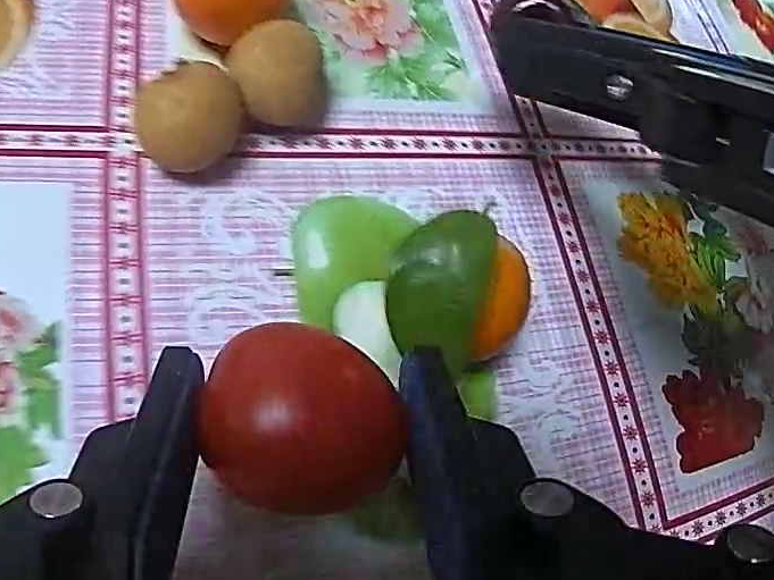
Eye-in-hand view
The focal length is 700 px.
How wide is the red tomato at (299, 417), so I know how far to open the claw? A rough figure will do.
3 cm
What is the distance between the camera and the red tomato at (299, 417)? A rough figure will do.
10 cm
